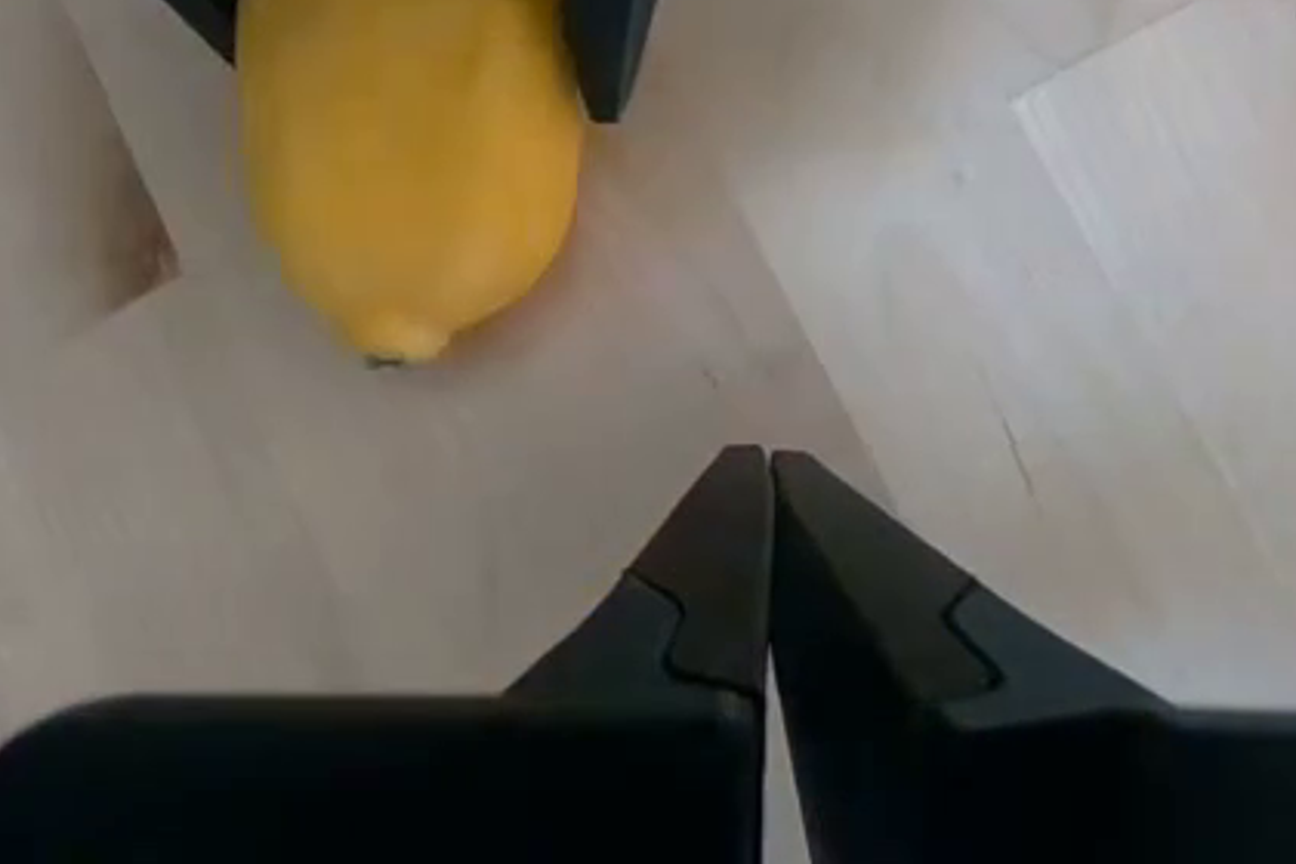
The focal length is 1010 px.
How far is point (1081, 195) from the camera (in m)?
0.162
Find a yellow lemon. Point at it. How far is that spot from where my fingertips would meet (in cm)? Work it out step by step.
Where the fingertips would meet: at (780, 485), depth ≈ 10.9 cm
Yellow lemon: at (405, 66), depth ≈ 13.3 cm
Forward = object depth - fingertip depth = 13.3 - 10.9 = 2.4 cm
Right of the fingertips ≈ -4.7 cm
Down from the fingertips ≈ -5.1 cm
Total distance = √(forward² + right² + down²) = √(2.4² + (-4.7)² + (-5.1)²) = 7.3 cm
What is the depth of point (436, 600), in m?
0.172
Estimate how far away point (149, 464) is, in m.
0.180
